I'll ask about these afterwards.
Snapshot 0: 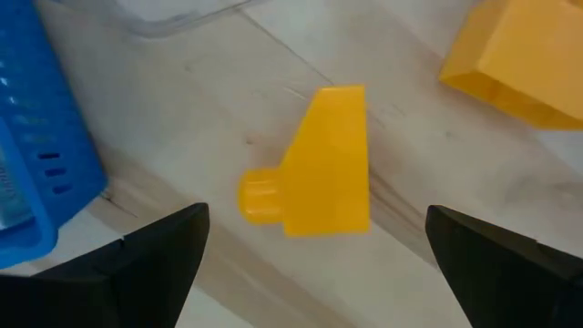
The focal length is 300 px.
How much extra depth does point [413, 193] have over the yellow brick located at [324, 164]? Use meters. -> 0.035 m
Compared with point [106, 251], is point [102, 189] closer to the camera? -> No
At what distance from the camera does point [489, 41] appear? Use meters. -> 0.118 m
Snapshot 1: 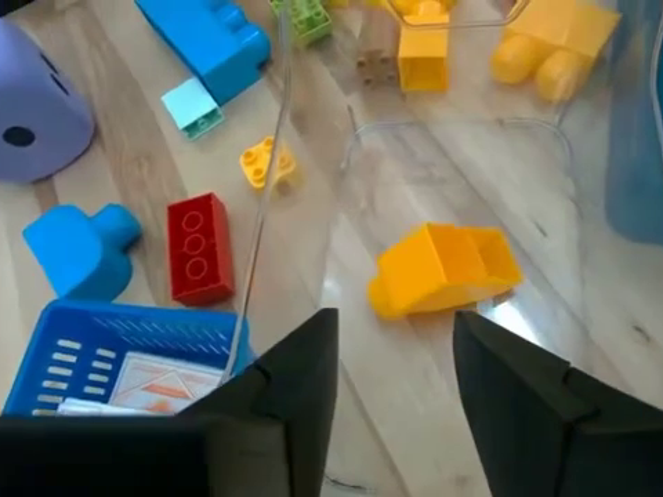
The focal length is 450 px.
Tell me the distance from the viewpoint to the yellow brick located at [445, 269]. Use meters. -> 0.203 m
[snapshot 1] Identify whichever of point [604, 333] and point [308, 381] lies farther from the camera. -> Point [604, 333]
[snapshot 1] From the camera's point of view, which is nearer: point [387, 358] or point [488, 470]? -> Point [488, 470]
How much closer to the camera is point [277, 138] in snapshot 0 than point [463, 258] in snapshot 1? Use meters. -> 0.061 m
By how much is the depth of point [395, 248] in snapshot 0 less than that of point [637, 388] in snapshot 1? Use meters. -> 0.053 m
